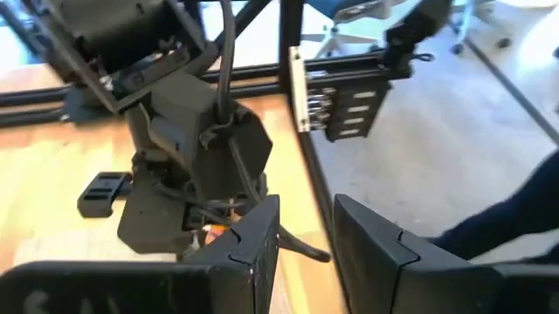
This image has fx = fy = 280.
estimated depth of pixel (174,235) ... 22 cm.
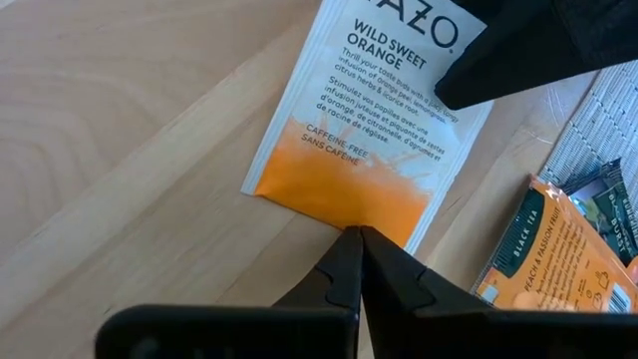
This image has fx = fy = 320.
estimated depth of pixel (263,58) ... 10 cm.
